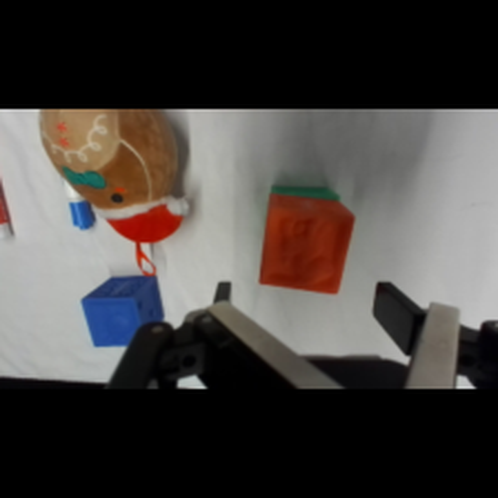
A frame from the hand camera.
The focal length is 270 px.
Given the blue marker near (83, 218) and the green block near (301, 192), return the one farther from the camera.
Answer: The blue marker
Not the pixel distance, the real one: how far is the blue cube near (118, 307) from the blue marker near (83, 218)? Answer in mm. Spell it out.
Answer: Ninety-seven millimetres
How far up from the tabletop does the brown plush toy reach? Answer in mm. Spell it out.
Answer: Seventy-eight millimetres
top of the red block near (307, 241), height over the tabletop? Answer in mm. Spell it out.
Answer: Ninety-six millimetres
